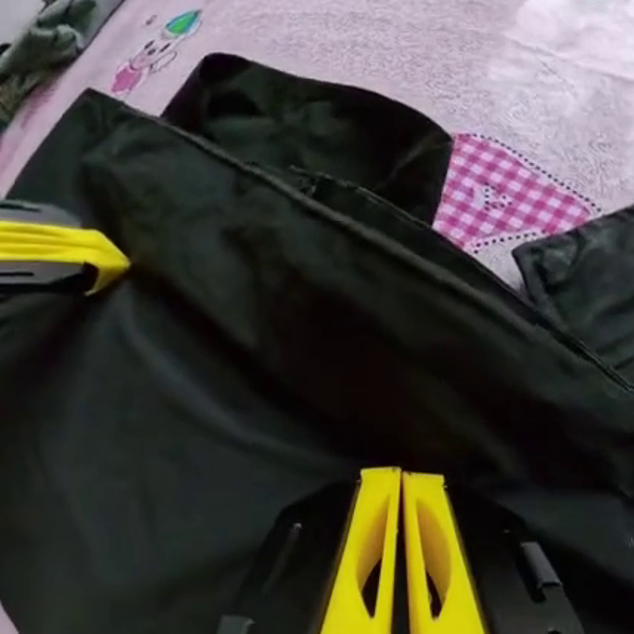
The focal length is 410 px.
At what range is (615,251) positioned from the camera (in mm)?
135

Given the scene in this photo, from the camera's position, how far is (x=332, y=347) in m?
0.149

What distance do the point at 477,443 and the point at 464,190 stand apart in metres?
0.118

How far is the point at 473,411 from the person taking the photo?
4.70 inches

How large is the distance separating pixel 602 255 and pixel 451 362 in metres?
0.078

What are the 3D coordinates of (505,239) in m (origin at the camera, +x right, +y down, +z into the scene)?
(0.076, -0.037, 0.167)

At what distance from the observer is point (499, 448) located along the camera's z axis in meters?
0.115

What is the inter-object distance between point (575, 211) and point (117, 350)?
0.731 feet

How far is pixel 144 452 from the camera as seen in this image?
0.594 ft

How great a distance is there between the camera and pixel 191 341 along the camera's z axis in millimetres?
188

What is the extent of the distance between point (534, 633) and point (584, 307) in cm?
11.9

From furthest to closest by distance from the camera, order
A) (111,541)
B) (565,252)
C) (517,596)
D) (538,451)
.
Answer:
(111,541) > (565,252) > (538,451) > (517,596)

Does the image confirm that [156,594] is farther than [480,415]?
Yes

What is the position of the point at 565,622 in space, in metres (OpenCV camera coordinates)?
(0.045, 0.052, 0.051)

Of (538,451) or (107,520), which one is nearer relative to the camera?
(538,451)

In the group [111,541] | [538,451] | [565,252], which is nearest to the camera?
[538,451]

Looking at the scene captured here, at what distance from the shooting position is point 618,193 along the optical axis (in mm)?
150

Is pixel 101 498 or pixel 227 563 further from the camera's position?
pixel 101 498

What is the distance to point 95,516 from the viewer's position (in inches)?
7.19

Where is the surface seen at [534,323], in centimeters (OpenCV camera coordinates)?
(6.4, -0.1, 11.5)

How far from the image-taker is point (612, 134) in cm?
16.2
